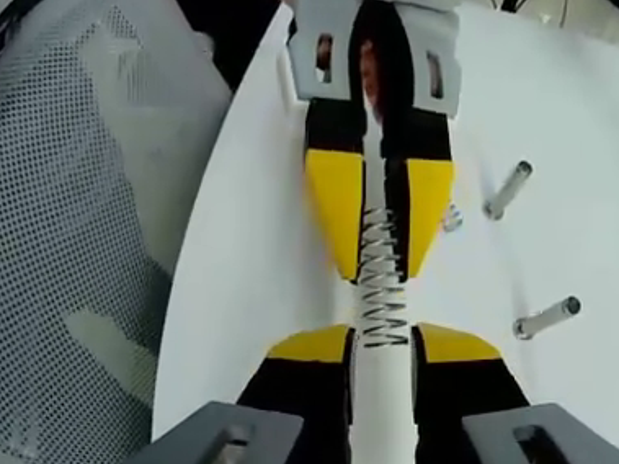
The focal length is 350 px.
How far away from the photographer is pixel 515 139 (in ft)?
0.91

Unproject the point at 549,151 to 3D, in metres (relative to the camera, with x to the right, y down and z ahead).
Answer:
(0.231, -0.073, 0.270)

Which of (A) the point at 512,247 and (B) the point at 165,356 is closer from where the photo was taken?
(B) the point at 165,356

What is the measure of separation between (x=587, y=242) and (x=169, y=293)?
34.5 centimetres

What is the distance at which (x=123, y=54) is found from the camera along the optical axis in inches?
8.02

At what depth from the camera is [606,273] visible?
20.6 cm

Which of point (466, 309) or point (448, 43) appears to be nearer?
point (448, 43)

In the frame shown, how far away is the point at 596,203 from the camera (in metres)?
0.24

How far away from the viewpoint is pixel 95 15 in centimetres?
17.2

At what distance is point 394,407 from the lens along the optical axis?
0.18m

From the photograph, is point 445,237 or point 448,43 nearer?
point 448,43

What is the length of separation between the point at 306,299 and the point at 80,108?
0.642 ft

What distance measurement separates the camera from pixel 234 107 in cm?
30.6

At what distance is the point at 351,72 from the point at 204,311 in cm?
16.9

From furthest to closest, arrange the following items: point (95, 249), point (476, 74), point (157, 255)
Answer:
point (476, 74), point (157, 255), point (95, 249)

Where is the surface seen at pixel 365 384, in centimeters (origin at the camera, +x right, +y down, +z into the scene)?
(2.9, 9.2, 19.0)

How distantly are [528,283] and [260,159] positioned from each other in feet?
0.75

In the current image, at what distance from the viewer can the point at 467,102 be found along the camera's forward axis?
30.3cm

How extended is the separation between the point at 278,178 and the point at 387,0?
0.16m

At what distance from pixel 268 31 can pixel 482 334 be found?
39.4cm

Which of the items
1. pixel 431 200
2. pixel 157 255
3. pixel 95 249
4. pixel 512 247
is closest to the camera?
pixel 431 200

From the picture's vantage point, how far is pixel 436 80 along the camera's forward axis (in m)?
0.14

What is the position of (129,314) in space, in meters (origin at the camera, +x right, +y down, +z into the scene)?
(-0.131, 0.063, 0.223)
